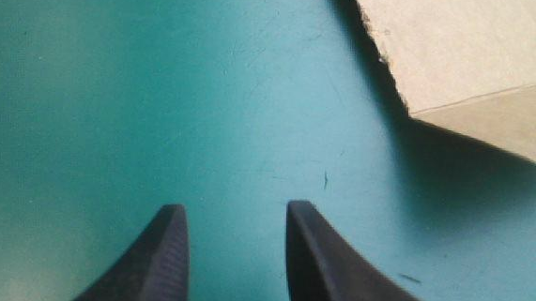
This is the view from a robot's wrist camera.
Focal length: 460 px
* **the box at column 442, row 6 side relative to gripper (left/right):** right
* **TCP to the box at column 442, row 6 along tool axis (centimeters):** 14
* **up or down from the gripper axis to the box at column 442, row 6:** up
